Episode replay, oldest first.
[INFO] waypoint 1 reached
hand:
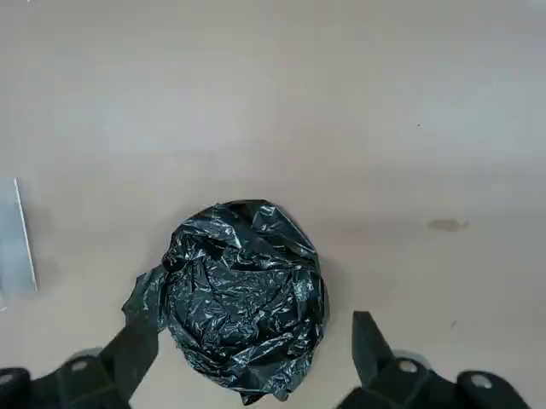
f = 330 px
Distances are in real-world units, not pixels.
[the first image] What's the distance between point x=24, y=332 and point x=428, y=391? 84.3 centimeters
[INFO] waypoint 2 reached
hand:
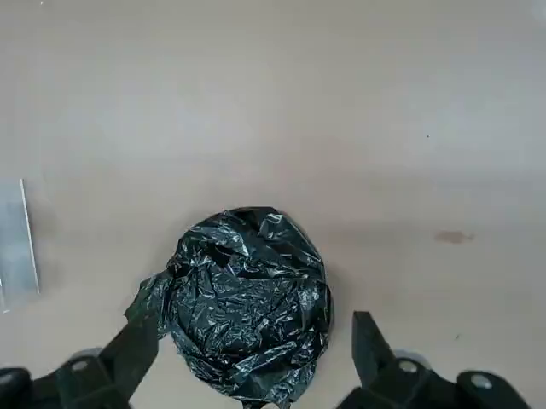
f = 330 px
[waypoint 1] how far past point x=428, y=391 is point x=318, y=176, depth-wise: 51.8 centimeters
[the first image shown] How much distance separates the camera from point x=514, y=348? 65.7 centimeters
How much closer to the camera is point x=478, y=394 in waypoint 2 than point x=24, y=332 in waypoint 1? 59.9 centimeters
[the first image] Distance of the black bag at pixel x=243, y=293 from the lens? 63.8 centimeters
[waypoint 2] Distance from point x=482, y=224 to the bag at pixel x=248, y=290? 45.1 centimeters
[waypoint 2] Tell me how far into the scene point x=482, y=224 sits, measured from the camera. 60.9 centimeters
